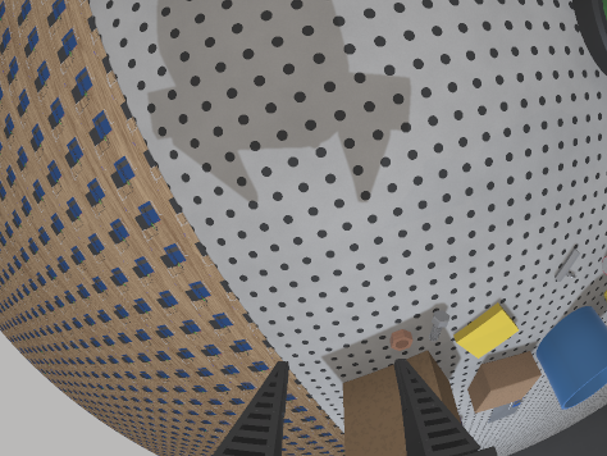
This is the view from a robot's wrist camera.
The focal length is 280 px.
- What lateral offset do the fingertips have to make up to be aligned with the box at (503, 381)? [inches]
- For the box at (503, 381): 7.0 in to the right.
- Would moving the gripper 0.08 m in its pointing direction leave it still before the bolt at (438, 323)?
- No
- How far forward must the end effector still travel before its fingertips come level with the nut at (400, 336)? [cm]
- Approximately 6.3 cm.
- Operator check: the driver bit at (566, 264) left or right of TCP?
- Right, I think.
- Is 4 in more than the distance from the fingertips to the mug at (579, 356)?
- No
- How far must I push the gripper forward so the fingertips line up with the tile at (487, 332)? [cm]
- 6.0 cm along the approach axis.
